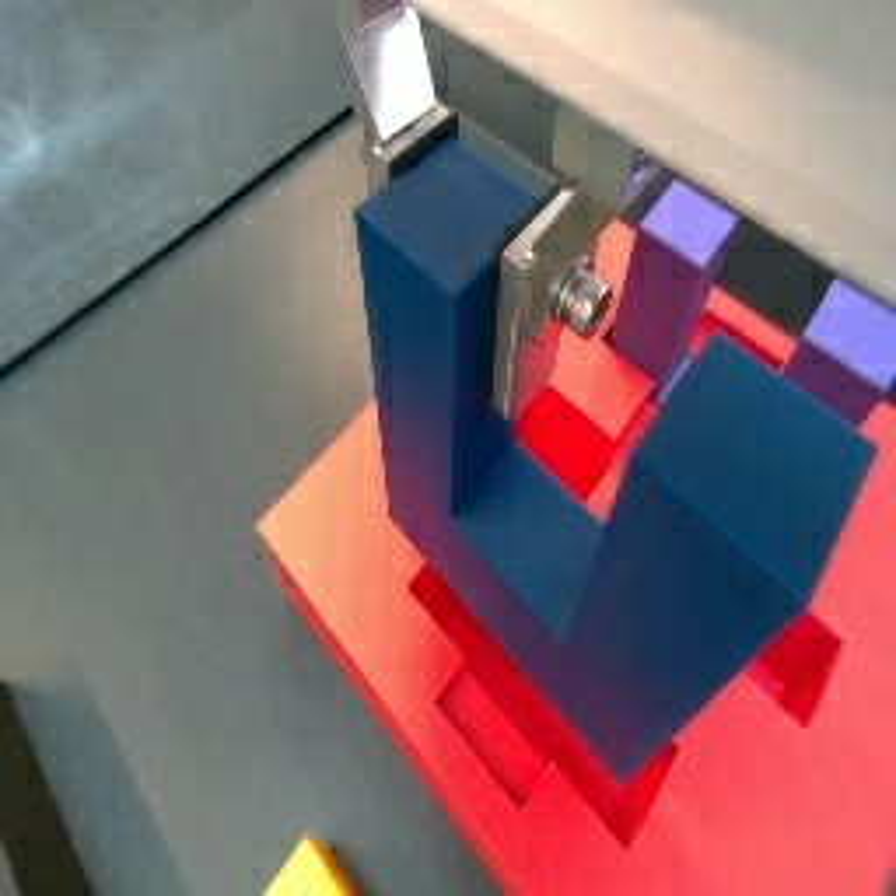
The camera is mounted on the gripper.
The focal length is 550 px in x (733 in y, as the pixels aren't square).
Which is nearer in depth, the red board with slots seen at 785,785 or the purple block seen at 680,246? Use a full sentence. Looking at the red board with slots seen at 785,785 and the purple block seen at 680,246, what sits nearer the lens is the red board with slots.
